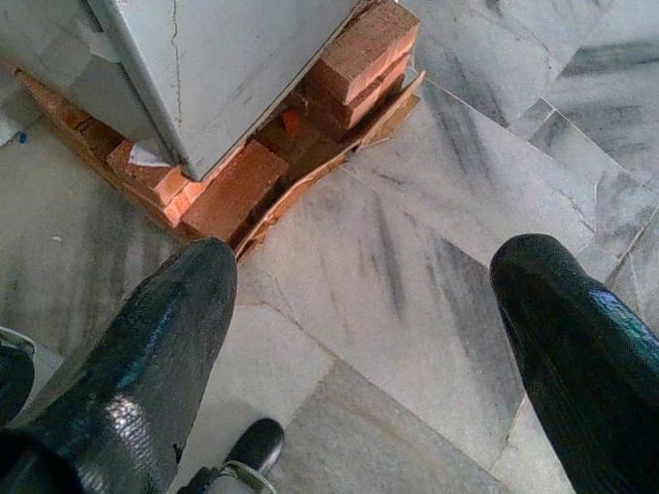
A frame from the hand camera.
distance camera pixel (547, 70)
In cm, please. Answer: About 96.3 cm.
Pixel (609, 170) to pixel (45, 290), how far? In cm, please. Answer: About 113.1 cm.
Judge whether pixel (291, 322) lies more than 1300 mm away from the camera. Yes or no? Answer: No.
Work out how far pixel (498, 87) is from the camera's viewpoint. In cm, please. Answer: About 93.3 cm.
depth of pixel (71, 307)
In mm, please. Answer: About 709 mm.
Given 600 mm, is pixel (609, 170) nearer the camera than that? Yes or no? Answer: No.
